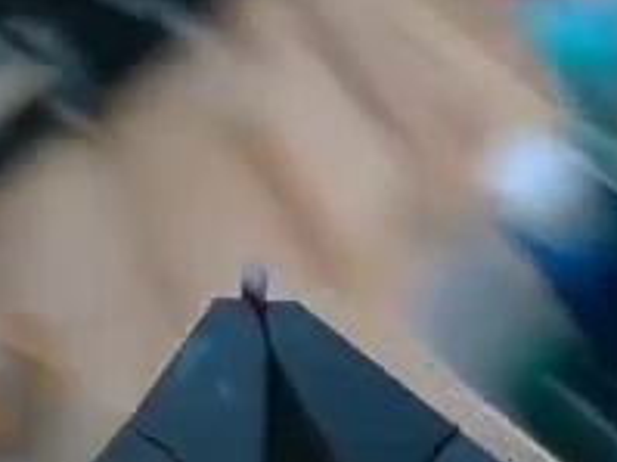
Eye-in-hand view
(1) What's the spatial distance between the surface at (209,97) and the surface at (75,41)? Answer in a sentence.
Solution: In the real scene, the surface at (209,97) and the surface at (75,41) are separated by 13.4 cm, point to point.
(2) Work out how far the surface at (184,168) is from the surface at (413,237). Answer in a sentence.
Solution: A straight line from the surface at (184,168) to the surface at (413,237) would be 19.5 cm long.
(3) What's the camera's distance to the surface at (75,41)? Answer in a sentence.
Solution: From the viewpoint of this photo, the surface at (75,41) is 72.1 cm away.
